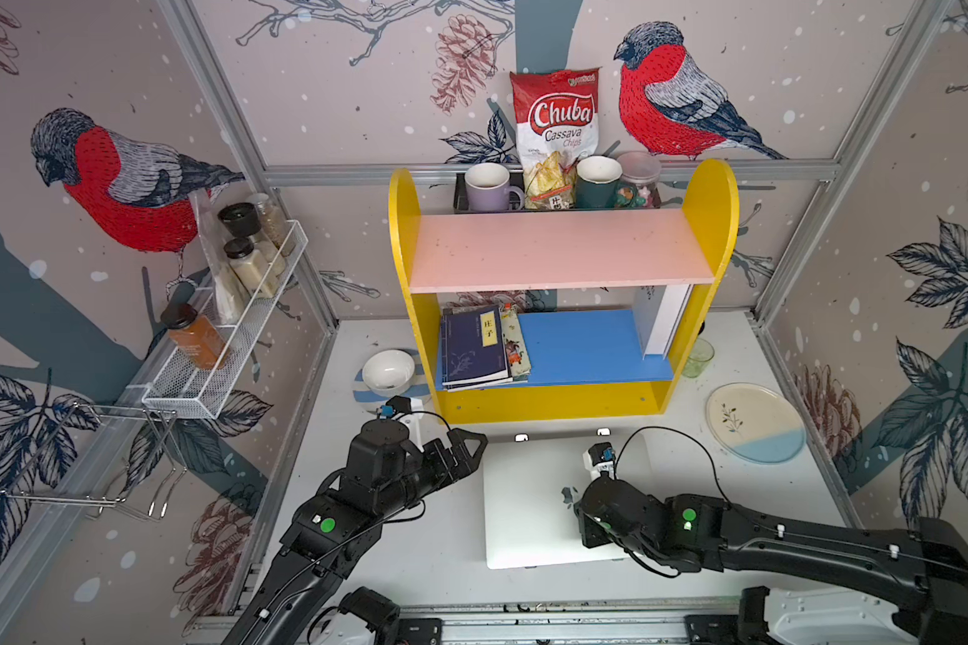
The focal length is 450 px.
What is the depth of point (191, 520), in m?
0.78
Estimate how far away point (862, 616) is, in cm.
51.7
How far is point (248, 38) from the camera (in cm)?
78.2
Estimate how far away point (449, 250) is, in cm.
77.0
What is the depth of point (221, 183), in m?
0.86
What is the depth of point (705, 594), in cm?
80.0
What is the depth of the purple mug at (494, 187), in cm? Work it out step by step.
Edges: (466, 187), (521, 187)
Real size: about 10.1 cm
Apparent size = 521 - 466 = 55 px
Depth = focal length * real size / apparent size = 450 * 10.1 / 55 = 82.6 cm
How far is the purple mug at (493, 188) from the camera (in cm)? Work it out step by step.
Edges: (493, 164), (493, 213)
Real size: about 9.4 cm
Apparent size = 213 - 164 = 49 px
Depth = focal length * real size / apparent size = 450 * 9.4 / 49 = 86.3 cm
